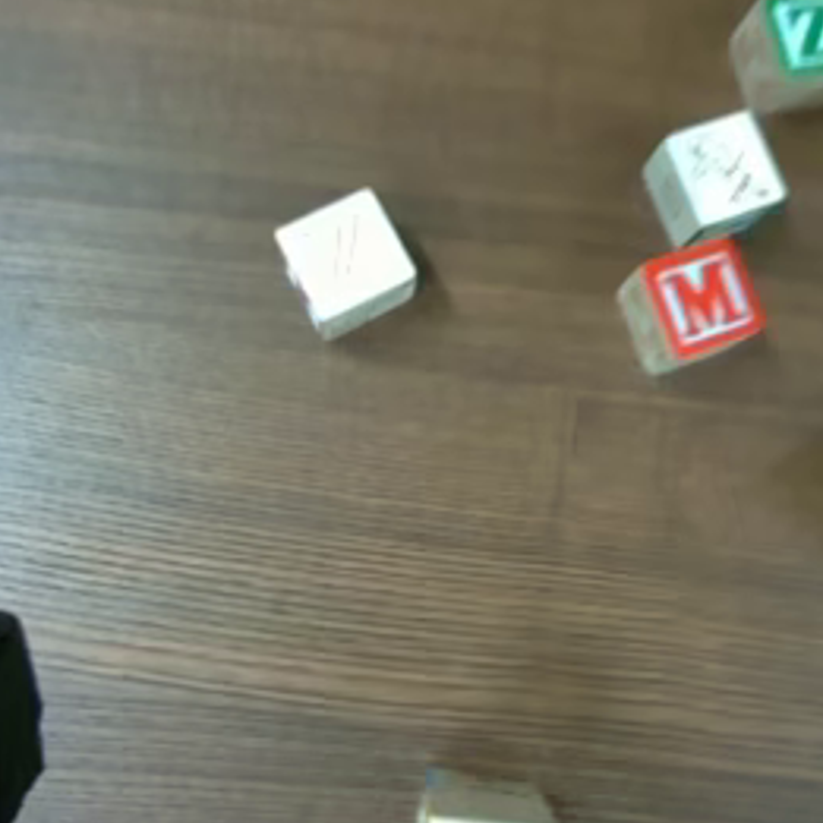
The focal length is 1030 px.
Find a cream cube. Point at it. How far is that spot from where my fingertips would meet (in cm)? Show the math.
Where the fingertips would meet: pixel (518, 668), depth: about 9.5 cm
Cream cube: pixel (711, 171), depth: about 31.0 cm
Ahead = object depth - fingertip depth = 31.0 - 9.5 = 21.5 cm
Right of the fingertips: about 5.6 cm
Down from the fingertips: about -7.4 cm
Total distance = sqrt(ahead^2 + right^2 + down^2) = sqrt(21.5^2 + 5.6^2 + (-7.4)^2) = 23.4 cm
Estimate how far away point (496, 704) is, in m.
0.29
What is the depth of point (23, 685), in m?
0.09
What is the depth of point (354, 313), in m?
0.30
